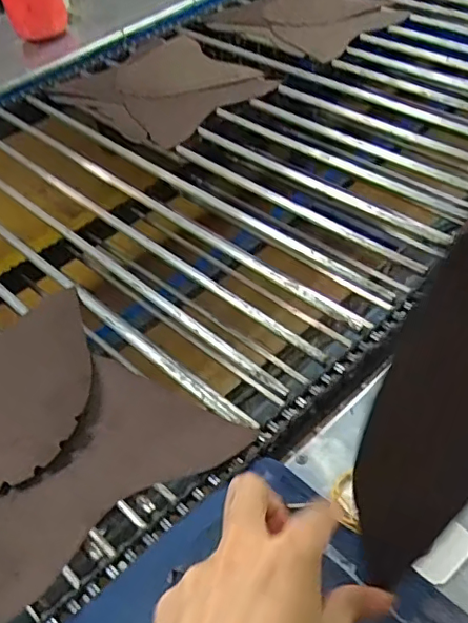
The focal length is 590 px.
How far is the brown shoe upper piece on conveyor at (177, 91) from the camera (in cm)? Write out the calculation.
Opposite edges: (52, 97), (276, 81)
True size ≈ 38.7 cm
Size in the image = sqrt((276 - 52)^2 + (97 - 81)^2) = 225 px
Distance from the camera = focal length * true size / size in the image = 590 * 38.7 / 225 = 101.5 cm
